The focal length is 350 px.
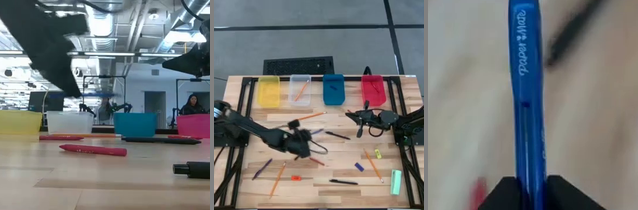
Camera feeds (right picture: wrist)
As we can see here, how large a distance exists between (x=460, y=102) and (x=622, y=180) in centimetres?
10.9

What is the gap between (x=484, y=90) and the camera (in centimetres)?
22.4

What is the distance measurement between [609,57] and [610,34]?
0.02m

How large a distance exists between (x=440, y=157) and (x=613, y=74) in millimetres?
115

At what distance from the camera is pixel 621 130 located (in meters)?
0.20

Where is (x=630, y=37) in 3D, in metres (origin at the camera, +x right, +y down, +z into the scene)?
(0.057, -0.039, 0.218)

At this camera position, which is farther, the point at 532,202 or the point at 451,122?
the point at 451,122

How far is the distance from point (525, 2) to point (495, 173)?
11.9 cm

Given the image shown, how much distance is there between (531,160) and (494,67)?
5.64 inches

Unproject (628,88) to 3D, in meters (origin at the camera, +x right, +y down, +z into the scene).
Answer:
(0.053, -0.009, 0.204)

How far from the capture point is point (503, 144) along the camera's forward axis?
0.21m

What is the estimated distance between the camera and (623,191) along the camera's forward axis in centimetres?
18.1

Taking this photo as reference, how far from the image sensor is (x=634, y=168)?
185 millimetres

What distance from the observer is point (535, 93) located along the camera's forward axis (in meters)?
0.10

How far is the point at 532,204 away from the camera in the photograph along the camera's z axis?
0.301 ft

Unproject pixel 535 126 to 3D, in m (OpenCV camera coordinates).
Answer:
(0.000, 0.006, 0.097)

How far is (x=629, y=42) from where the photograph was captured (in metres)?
0.22

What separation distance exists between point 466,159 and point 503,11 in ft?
0.35

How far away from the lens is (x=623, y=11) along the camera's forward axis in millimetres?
226
